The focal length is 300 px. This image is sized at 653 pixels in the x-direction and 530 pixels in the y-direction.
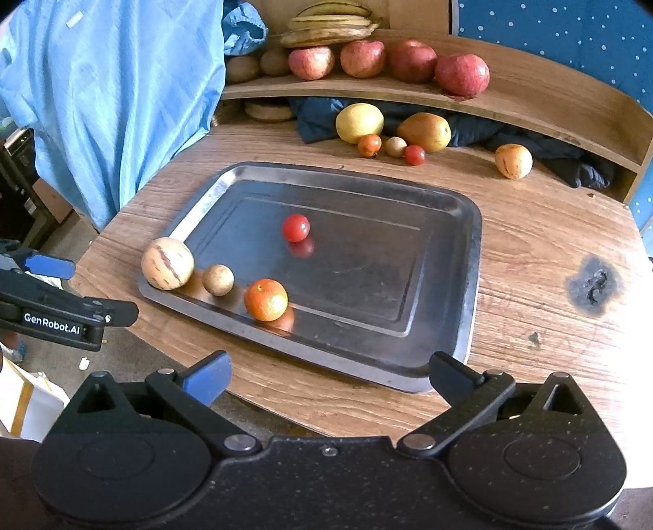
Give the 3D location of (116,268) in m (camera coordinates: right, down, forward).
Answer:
(-0.242, -0.013, 0.283)

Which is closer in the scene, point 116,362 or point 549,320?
point 549,320

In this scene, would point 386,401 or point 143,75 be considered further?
point 143,75

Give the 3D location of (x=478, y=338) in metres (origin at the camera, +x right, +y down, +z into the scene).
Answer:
(0.106, 0.042, 0.199)

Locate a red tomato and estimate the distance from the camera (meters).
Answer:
(295, 228), 0.264 meters

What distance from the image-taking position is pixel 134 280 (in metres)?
0.27

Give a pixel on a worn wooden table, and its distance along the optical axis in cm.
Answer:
(530,261), 23.0 cm

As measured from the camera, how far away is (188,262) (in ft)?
0.80

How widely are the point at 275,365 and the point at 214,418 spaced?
146mm

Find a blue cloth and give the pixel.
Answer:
(109, 94)

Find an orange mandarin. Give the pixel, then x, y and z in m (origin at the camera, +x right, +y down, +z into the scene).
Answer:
(265, 299), at (-0.046, 0.014, 0.212)

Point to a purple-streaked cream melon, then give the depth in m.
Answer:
(167, 270), 0.232 m

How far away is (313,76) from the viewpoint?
352mm

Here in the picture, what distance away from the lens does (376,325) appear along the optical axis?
21.7cm

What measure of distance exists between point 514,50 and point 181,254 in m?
0.47

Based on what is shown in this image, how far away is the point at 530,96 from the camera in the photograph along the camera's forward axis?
0.974 ft

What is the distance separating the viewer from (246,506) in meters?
0.04

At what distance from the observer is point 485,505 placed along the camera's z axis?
0.04m

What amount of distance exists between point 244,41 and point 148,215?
0.31 m

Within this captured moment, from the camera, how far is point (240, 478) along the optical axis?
44 millimetres

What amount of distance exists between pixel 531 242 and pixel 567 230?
0.06 metres

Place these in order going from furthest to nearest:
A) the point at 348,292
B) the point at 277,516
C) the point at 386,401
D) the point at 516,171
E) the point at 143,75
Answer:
the point at 143,75 → the point at 516,171 → the point at 348,292 → the point at 386,401 → the point at 277,516

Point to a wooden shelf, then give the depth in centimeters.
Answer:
(543,94), 28.8 centimeters
